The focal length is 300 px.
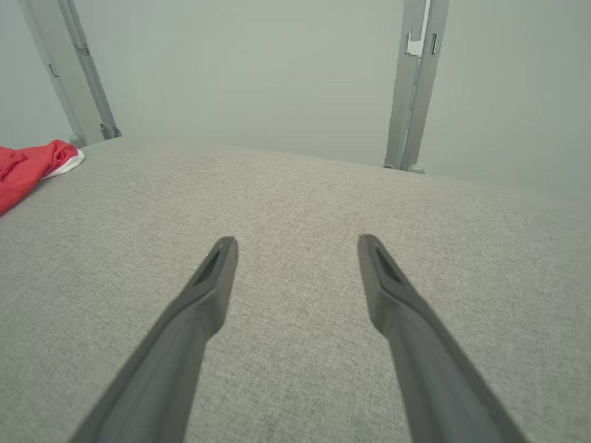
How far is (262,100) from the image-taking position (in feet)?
2.534

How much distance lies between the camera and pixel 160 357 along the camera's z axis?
0.063 meters

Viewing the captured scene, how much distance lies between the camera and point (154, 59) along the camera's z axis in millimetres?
850

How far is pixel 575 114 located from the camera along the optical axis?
20.88 inches

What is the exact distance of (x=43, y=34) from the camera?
2.739ft

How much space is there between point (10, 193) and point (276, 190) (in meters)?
0.339

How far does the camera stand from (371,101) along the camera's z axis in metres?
0.661

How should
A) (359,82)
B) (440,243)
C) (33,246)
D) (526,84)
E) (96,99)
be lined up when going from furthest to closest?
1. (96,99)
2. (359,82)
3. (526,84)
4. (33,246)
5. (440,243)

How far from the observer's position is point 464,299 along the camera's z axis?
0.720 ft

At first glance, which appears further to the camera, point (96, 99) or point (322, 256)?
point (96, 99)

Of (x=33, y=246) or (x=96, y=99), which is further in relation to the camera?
(x=96, y=99)

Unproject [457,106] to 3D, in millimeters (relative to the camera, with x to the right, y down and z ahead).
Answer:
(322, -230, 607)

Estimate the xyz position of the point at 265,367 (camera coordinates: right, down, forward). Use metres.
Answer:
(-0.019, 0.090, 0.186)

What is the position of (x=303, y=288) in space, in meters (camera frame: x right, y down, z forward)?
(0.006, 0.051, 0.232)

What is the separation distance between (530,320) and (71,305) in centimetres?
33.9

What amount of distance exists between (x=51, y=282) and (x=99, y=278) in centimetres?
4.6

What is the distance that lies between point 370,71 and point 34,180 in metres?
0.622

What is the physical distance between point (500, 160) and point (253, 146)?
1.952 feet

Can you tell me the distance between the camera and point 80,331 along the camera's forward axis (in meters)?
0.214

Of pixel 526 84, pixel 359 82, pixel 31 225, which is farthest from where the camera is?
pixel 359 82

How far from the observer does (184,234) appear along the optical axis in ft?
0.961

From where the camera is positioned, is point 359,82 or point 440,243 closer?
point 440,243

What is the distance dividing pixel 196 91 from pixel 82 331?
785 mm
